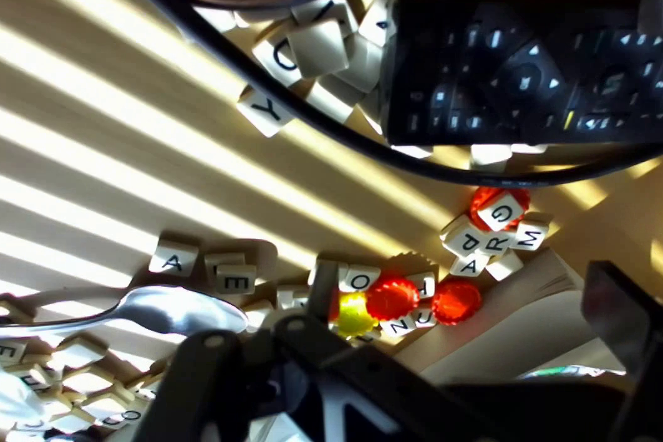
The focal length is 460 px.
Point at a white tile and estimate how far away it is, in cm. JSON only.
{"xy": [501, 209], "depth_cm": 23.5}
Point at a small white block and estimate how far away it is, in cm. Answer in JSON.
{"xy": [174, 257], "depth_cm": 21.8}
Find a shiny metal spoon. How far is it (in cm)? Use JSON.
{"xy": [166, 308], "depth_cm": 23.1}
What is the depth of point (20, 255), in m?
0.207
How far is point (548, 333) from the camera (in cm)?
26.4
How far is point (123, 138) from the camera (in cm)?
18.3
